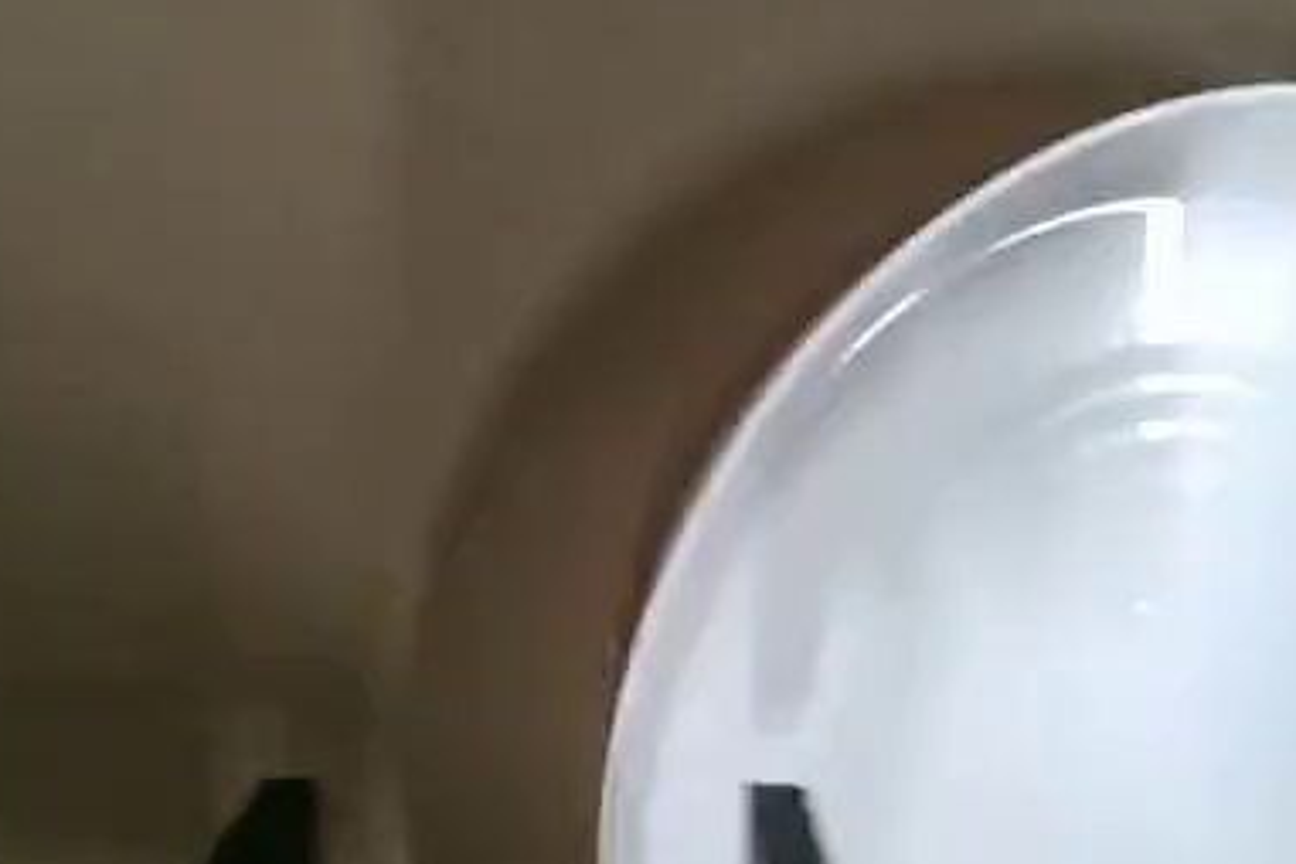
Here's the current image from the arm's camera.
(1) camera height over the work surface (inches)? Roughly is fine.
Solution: about 6 inches
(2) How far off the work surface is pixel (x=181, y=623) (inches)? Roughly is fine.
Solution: about 0 inches
